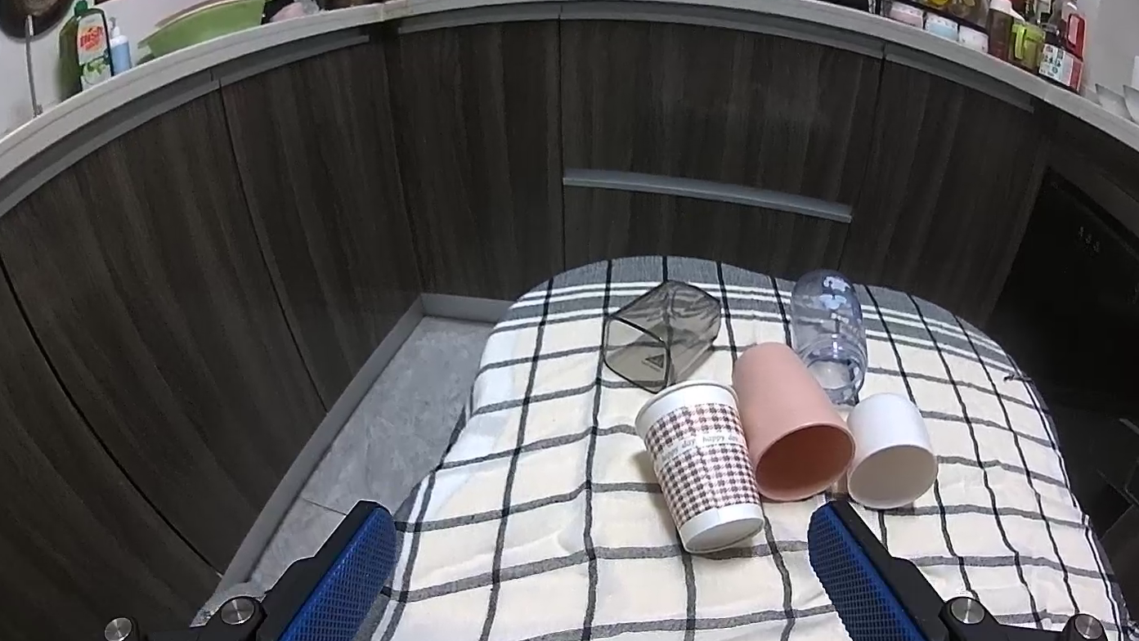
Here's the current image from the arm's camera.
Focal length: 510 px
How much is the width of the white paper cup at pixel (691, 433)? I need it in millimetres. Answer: 59
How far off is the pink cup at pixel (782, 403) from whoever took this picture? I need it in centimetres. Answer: 31.8
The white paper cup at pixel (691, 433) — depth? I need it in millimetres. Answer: 301
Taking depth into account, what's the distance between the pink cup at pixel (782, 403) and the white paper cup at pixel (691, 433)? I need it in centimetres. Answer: 6.9
